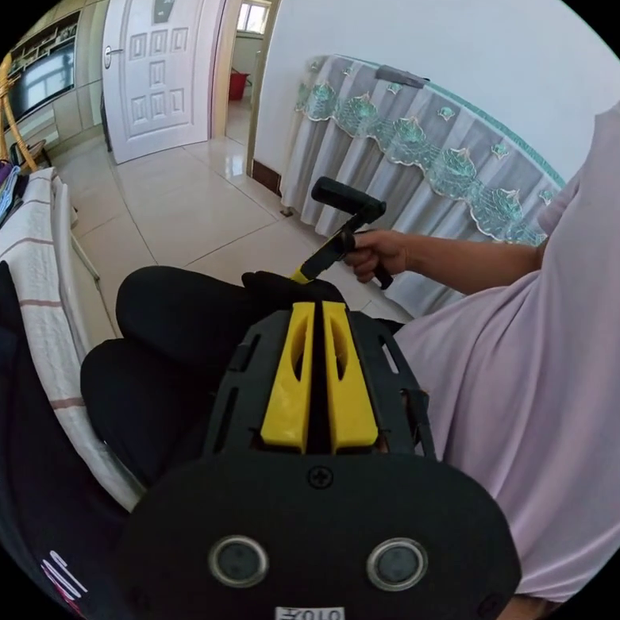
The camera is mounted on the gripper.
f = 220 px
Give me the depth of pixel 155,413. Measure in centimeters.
25.9 centimeters
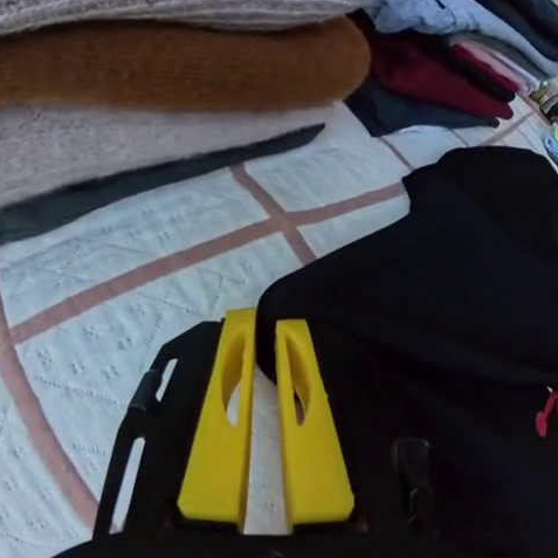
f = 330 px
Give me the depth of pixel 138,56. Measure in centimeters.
14.2 centimeters
